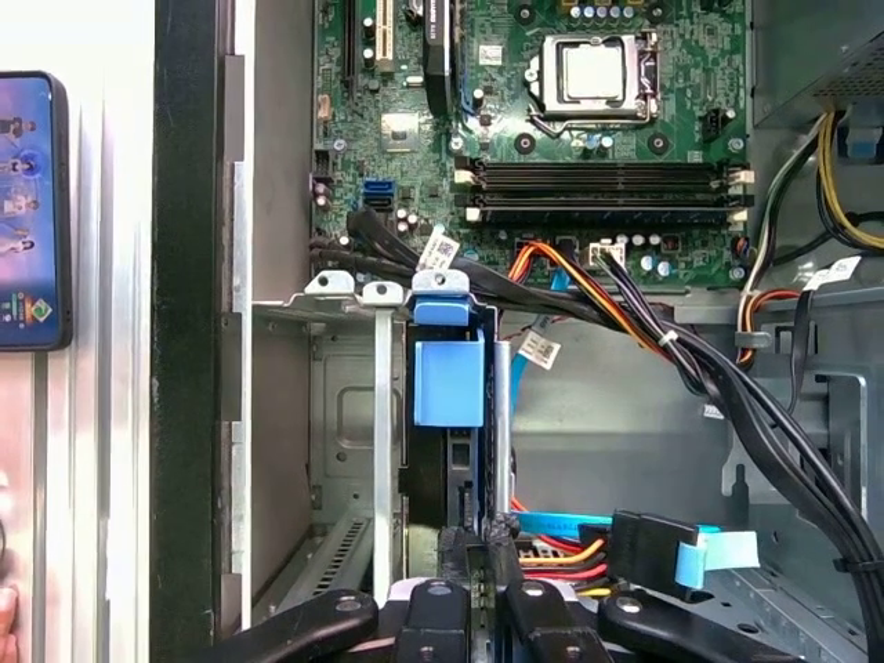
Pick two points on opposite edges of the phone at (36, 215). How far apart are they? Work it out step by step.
Actual size ≈ 16.6 cm
Edge pixels: (36, 72), (36, 350)
Size in the image = 350 - 72 = 278 px
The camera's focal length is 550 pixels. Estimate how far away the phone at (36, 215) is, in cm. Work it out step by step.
Distance = focal length × actual size / size in the image = 550 × 16.6 / 278 = 32.8 cm
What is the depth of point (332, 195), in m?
0.310
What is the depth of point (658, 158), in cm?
30.8
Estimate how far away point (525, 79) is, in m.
0.310
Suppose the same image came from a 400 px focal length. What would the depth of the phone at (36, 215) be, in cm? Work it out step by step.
Distance = focal length × actual size / size in the image = 400 × 16.6 / 278 = 23.9 cm
